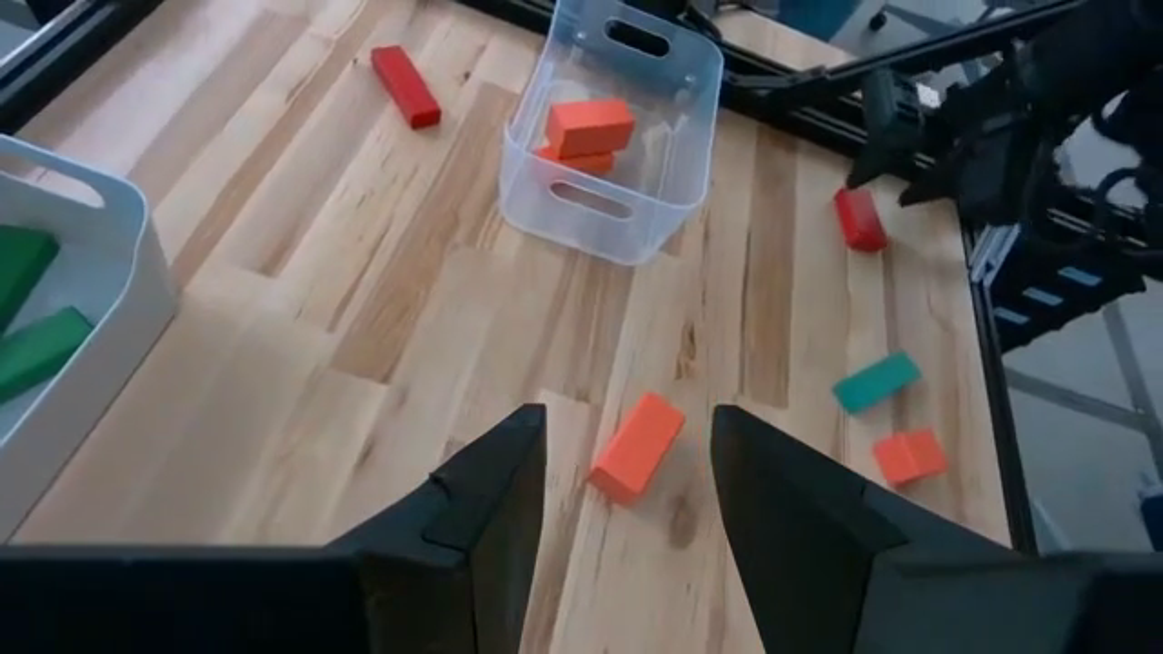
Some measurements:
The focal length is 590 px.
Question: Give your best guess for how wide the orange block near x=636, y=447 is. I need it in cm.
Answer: 3.1 cm, roughly.

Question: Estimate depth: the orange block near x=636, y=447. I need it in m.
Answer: Depth: 0.347 m.

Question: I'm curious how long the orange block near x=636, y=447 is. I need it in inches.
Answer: Somewhere around 2.7 in.

